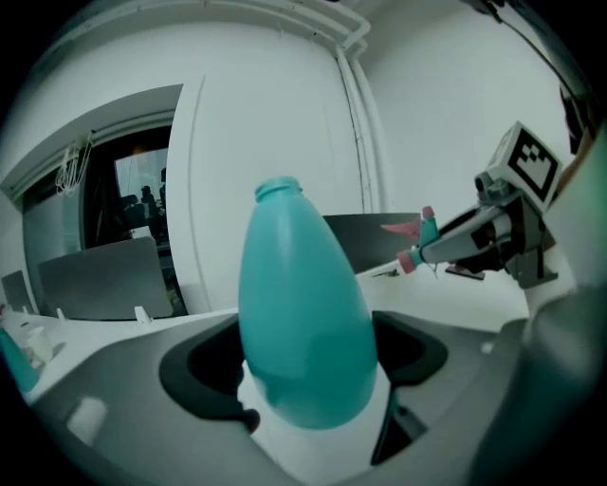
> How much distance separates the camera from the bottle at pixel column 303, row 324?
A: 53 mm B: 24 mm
A
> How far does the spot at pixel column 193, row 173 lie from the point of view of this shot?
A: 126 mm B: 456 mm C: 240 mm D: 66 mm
B
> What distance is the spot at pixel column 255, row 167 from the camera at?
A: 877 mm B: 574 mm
B
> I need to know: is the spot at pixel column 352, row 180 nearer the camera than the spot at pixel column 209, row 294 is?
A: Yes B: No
B
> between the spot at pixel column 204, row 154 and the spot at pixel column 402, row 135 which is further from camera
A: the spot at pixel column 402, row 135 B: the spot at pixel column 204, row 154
A
